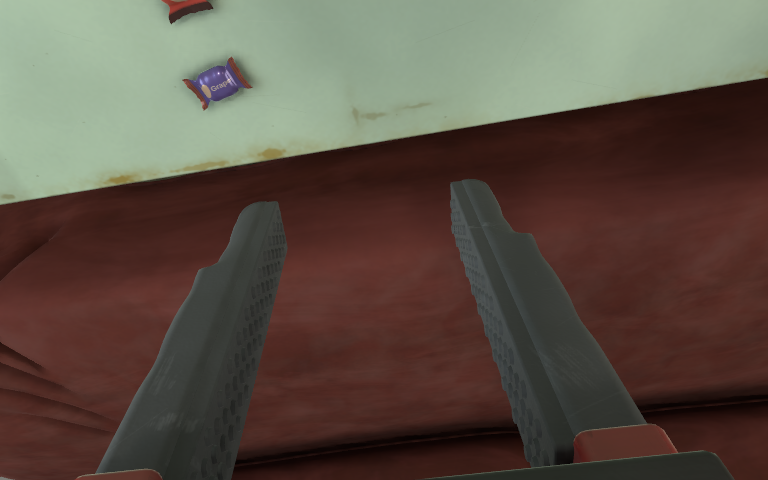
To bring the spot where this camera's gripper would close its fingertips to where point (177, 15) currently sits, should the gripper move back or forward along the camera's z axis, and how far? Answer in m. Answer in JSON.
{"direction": "forward", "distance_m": 0.188}

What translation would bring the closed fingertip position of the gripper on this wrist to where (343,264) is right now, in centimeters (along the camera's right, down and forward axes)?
(-3.4, 3.1, 35.9)

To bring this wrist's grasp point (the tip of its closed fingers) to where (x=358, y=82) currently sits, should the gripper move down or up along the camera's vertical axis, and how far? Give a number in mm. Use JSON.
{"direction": "up", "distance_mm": 109}

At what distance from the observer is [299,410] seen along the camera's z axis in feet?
2.326

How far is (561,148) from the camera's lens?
59.8cm

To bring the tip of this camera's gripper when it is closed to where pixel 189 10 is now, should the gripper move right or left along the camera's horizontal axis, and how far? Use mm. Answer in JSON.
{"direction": "left", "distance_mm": 122}

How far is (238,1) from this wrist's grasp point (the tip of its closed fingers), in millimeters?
259

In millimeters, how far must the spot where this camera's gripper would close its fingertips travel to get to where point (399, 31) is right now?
252

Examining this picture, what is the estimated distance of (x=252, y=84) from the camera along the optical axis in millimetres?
398

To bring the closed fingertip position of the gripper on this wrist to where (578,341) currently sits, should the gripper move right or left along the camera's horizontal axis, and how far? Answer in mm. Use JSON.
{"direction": "right", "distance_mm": 39}

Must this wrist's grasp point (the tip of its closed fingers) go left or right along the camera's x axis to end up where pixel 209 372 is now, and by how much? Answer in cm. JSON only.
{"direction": "left", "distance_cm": 2.6}

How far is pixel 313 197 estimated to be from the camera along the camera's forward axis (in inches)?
23.26

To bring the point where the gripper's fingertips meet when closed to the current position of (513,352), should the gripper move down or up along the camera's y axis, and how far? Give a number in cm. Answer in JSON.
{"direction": "down", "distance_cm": 2.8}

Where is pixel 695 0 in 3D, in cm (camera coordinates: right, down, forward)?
(21.7, -16.7, 37.7)

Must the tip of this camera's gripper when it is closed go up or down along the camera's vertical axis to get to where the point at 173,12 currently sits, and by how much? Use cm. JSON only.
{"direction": "up", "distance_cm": 14.1}

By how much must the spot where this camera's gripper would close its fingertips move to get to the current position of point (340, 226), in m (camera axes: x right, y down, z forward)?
(-0.039, -0.006, 0.378)

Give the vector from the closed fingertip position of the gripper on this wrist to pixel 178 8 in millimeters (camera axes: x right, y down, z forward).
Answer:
(-129, -143, 185)

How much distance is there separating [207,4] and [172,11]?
0.024 m
